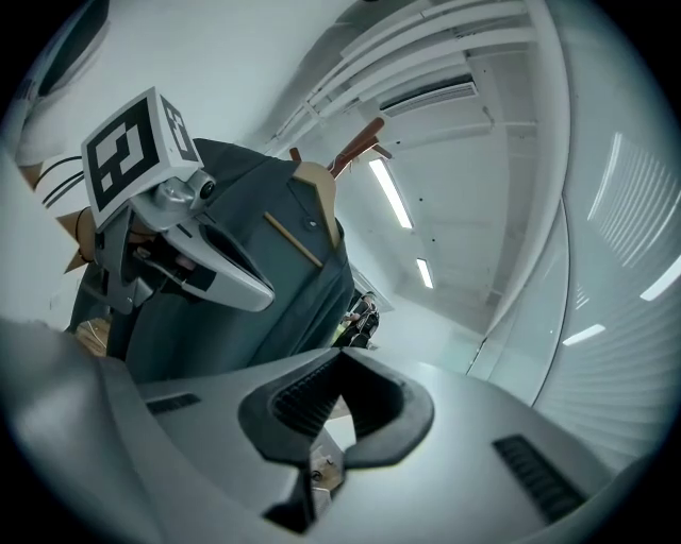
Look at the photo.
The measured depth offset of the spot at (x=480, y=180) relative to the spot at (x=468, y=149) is 0.19 m.
